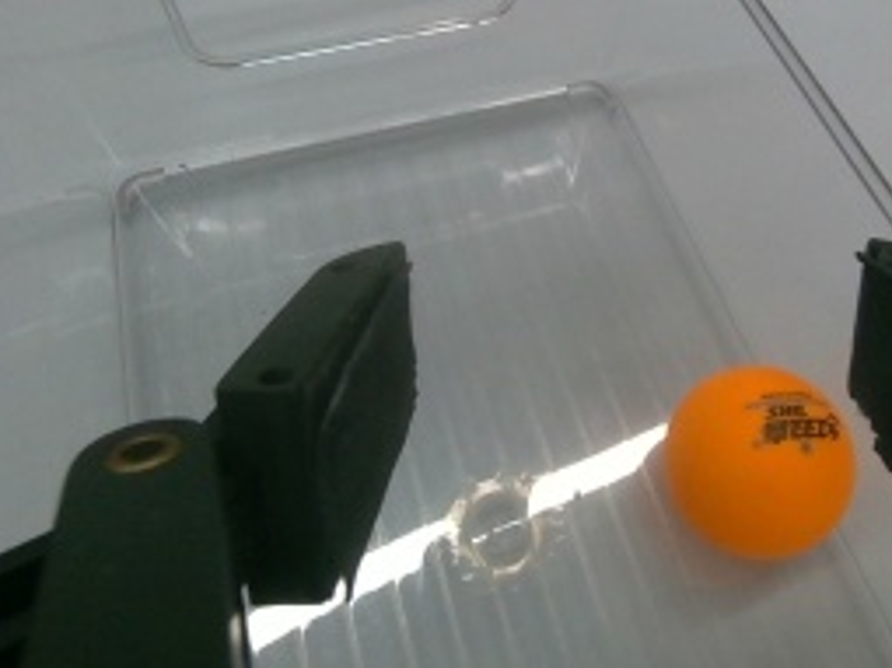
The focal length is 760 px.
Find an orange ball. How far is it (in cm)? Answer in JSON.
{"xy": [764, 459], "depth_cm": 14.9}
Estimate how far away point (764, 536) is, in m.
0.152
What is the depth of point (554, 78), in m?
0.253
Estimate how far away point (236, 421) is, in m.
0.068
